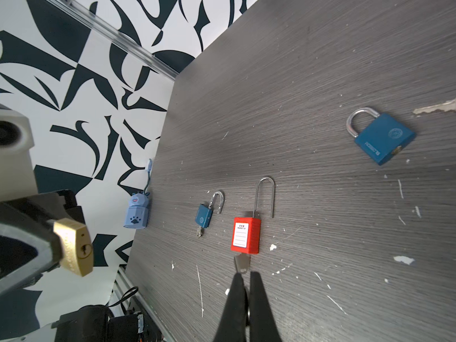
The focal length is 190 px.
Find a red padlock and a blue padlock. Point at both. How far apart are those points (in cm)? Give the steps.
Red padlock: pixel (246, 230), depth: about 26.8 cm
Blue padlock: pixel (385, 137), depth: about 18.1 cm
Gap across the image: about 17.0 cm
Depth gap = 26.8 - 18.1 = 8.7 cm
Total distance = sqrt(gap across the image^2 + depth gap^2) = sqrt(17.0^2 + 8.7^2) = 19.1 cm
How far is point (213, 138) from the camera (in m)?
0.45
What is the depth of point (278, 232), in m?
0.26
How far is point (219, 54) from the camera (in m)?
0.55
